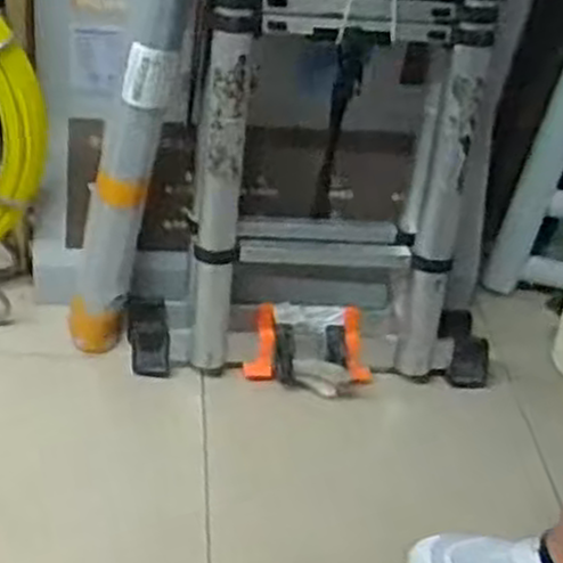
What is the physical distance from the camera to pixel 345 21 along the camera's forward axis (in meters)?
1.528

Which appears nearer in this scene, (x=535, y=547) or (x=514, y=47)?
(x=535, y=547)

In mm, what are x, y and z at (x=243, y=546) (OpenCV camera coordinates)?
(-65, 427, 1486)

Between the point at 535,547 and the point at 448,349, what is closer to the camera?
the point at 535,547

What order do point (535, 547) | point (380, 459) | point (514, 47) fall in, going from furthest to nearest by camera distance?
point (514, 47) → point (380, 459) → point (535, 547)

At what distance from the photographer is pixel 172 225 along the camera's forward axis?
1780 millimetres

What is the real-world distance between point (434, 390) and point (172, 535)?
64.2 cm

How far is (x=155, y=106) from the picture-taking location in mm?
1564

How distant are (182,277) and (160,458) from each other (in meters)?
0.365

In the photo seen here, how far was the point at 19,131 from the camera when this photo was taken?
61.99 inches

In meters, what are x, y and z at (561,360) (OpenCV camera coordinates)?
(0.328, 0.092, 1.112)

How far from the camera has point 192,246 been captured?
5.604 ft

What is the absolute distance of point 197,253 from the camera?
1.672 metres

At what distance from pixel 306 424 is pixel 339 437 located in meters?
0.068

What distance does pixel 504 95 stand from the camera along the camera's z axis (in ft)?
6.731

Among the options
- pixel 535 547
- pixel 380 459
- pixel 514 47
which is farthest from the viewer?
pixel 514 47

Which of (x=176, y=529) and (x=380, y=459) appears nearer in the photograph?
(x=176, y=529)

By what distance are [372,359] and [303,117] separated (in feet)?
1.660

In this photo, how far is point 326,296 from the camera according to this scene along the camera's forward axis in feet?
6.084

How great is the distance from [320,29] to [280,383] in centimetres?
67.2

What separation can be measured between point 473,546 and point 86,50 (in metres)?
1.097

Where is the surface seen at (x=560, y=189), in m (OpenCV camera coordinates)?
(0.619, -0.209, 2.072)

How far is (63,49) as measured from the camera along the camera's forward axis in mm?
1666
